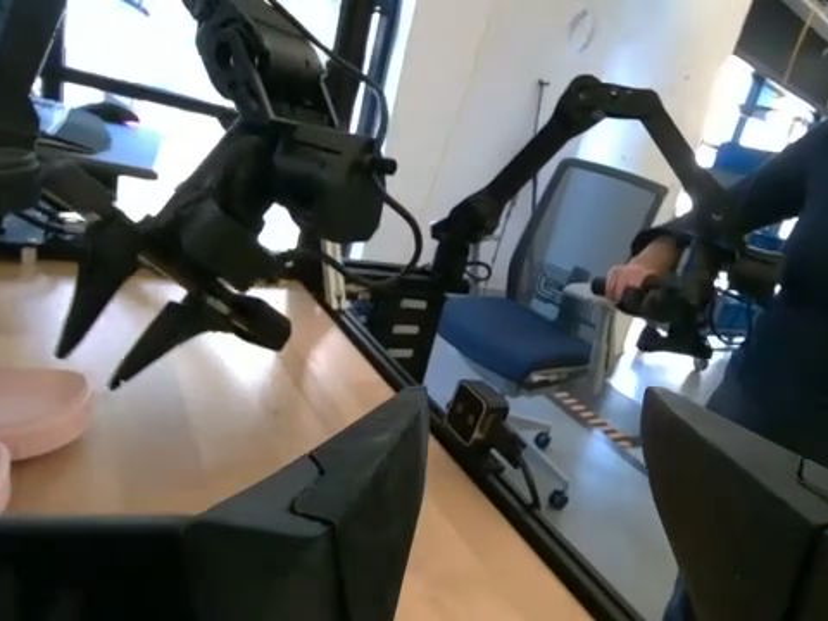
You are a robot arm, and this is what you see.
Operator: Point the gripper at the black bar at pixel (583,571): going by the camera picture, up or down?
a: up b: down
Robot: b: down
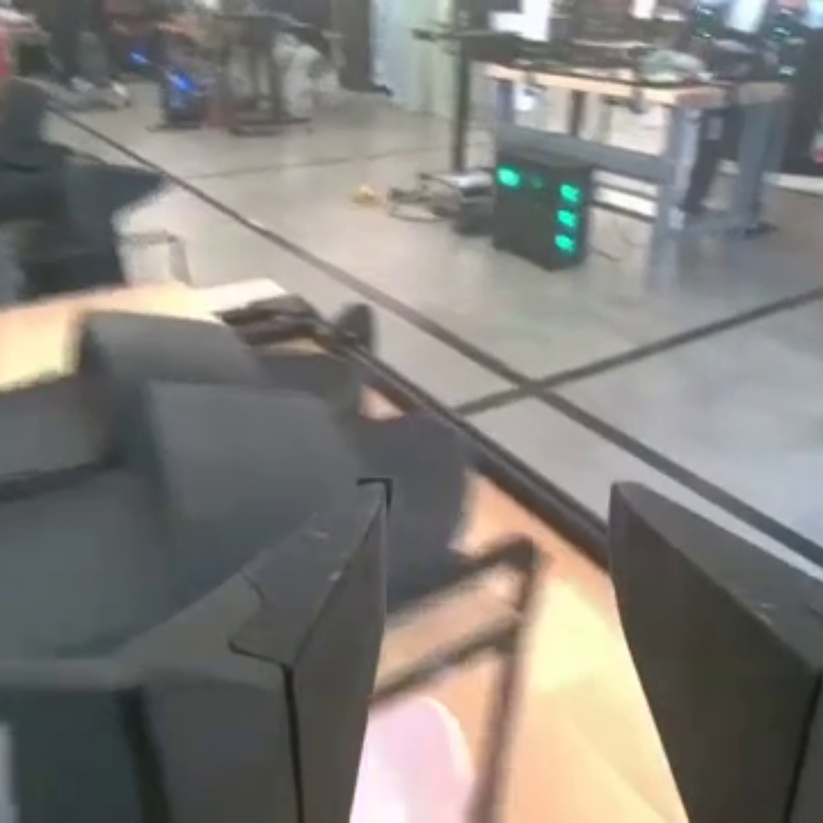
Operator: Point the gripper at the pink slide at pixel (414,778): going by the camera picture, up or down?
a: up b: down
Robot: b: down
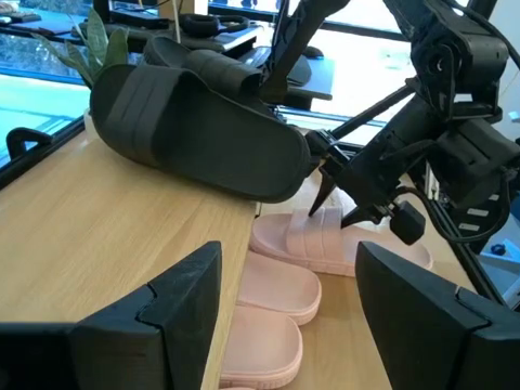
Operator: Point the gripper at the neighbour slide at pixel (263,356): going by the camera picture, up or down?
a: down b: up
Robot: a: down
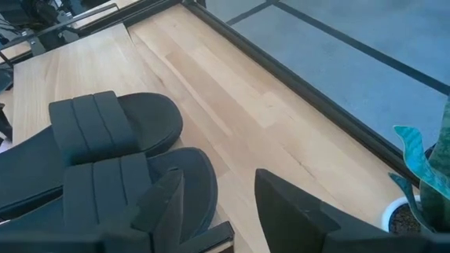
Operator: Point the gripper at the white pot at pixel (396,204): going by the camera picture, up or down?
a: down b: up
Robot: a: down
